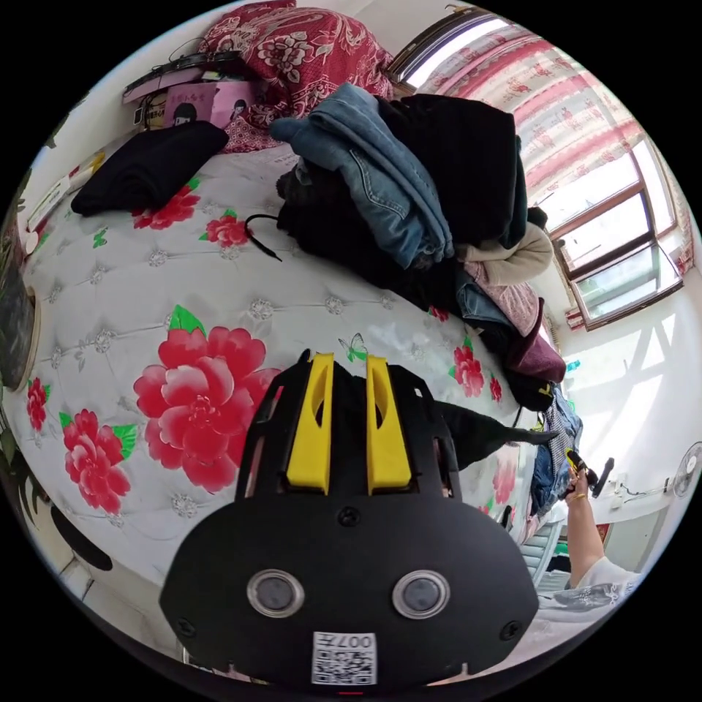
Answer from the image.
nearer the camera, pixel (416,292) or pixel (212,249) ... Pixel (212,249).
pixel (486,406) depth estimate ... 65.7 centimetres.
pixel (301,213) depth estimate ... 38.3 centimetres.
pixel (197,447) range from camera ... 24.8 centimetres.
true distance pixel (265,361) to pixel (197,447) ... 18.6 centimetres.
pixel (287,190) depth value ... 36.9 centimetres.
